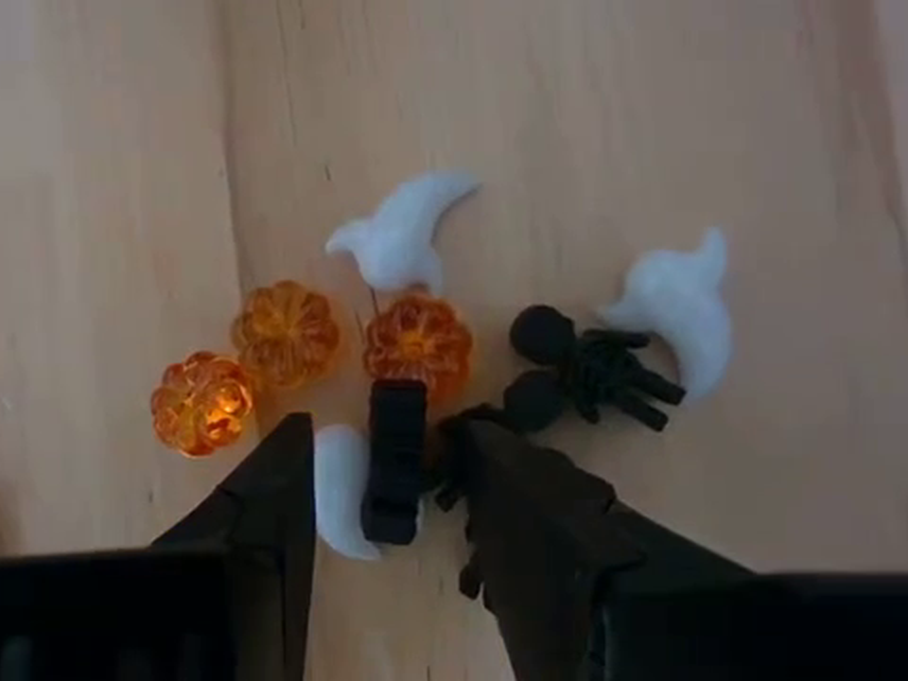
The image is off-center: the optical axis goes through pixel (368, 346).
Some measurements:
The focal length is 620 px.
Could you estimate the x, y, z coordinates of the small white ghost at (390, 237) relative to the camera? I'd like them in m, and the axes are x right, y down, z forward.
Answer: [0.005, -0.022, 0.127]
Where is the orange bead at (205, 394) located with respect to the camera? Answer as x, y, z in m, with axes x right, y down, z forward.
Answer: [-0.035, 0.010, 0.133]
